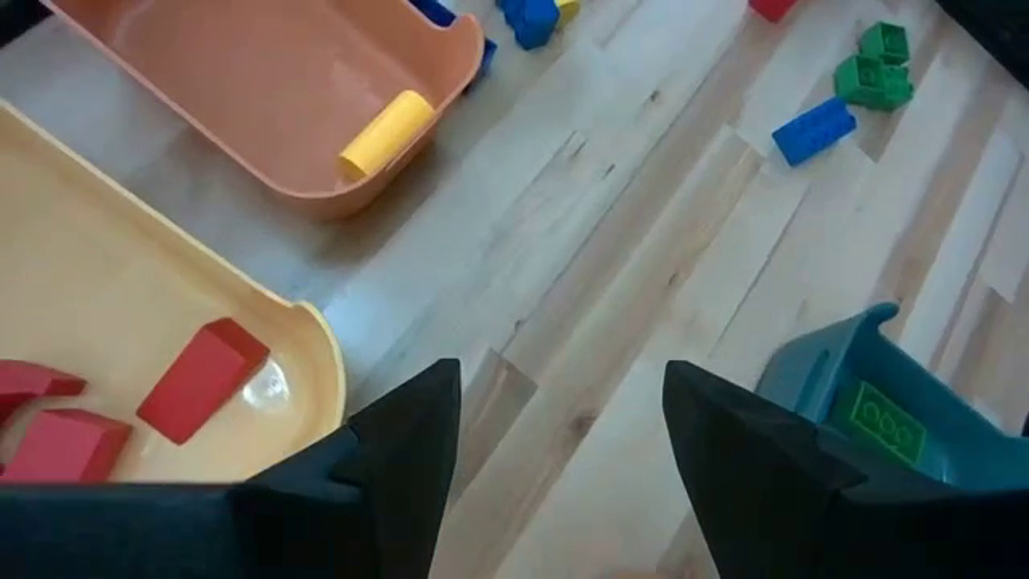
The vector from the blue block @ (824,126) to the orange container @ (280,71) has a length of 40 cm.
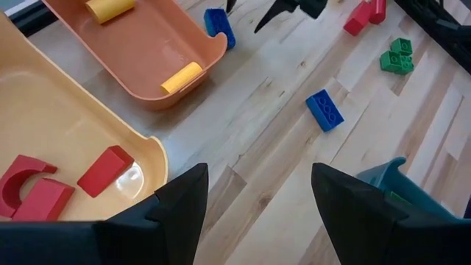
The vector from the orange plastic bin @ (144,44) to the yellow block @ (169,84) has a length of 9 cm.
